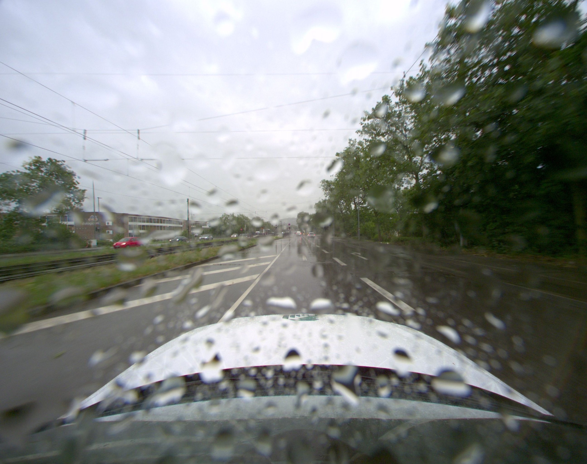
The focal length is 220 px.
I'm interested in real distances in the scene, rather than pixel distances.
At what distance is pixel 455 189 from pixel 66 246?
42326 mm

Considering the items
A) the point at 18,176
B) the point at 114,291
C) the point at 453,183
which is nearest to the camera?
the point at 114,291

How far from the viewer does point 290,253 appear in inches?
2584

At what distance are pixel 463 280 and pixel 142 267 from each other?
10.6 m

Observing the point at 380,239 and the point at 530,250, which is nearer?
the point at 530,250

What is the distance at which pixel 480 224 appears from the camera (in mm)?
11726

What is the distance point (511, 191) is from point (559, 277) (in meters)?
4.63

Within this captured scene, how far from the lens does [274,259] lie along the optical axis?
12.2 m

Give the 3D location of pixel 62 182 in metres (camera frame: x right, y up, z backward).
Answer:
(-28.77, 5.88, -26.86)

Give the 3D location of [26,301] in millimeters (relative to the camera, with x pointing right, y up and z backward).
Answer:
(-5392, -1380, -4362)

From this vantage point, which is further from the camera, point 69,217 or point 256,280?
point 69,217

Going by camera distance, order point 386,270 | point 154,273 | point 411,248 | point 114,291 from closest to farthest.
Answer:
point 114,291 → point 154,273 → point 386,270 → point 411,248

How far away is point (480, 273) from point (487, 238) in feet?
18.8

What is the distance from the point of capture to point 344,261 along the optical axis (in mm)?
11545

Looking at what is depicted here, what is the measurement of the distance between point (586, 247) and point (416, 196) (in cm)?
803

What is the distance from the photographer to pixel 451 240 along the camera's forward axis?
673 inches

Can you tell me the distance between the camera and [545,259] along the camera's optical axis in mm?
8250

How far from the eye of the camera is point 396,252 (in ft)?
46.0

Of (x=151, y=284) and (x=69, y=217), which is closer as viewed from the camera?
(x=151, y=284)

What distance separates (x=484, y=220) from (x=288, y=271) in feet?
34.3

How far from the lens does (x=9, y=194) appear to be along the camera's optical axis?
79.1 feet

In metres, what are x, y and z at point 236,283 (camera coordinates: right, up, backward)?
(-1.82, -1.55, -6.58)

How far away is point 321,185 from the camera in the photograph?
4792 centimetres
